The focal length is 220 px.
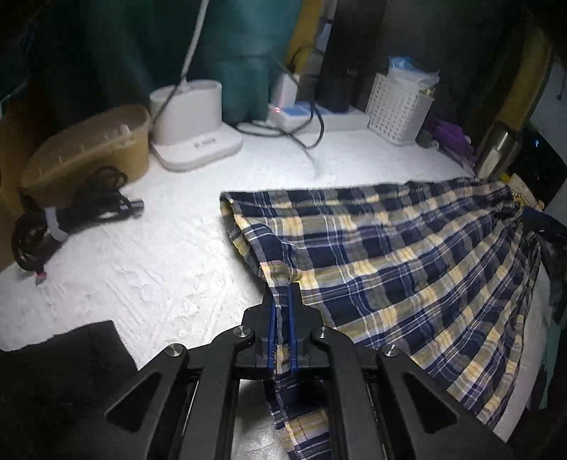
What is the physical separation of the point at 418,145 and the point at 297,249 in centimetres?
39.9

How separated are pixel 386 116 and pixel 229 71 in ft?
0.91

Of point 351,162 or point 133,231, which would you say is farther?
point 351,162

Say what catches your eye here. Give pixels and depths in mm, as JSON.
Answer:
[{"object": "white table", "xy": [148, 262], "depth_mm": 132}, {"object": "plaid pants", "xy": [407, 255], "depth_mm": 158}]

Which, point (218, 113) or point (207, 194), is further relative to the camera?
point (218, 113)

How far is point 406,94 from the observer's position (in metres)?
0.26

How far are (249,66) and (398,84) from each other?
24.7 cm

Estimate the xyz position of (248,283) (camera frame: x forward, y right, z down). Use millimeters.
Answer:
(138, -23, 33)

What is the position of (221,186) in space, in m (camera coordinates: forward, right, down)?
(0.192, -0.058, -0.044)

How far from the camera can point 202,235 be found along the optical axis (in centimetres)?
15.5

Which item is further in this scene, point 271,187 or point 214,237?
point 271,187

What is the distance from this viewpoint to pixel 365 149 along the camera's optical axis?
0.29 metres

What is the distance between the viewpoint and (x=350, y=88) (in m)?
0.28

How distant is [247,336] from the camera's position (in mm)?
72

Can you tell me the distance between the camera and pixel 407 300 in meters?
0.13

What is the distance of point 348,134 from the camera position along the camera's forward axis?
316 millimetres

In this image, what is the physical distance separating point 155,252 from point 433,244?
23.7 cm

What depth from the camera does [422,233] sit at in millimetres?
177
